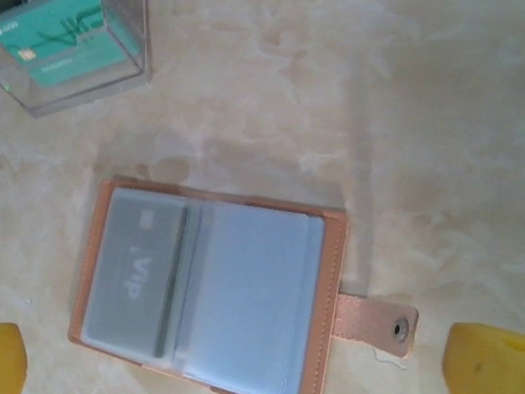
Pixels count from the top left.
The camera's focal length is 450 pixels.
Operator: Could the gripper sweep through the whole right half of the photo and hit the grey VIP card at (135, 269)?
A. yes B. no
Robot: B.
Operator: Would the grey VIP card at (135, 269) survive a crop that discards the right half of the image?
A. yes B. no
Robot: A.
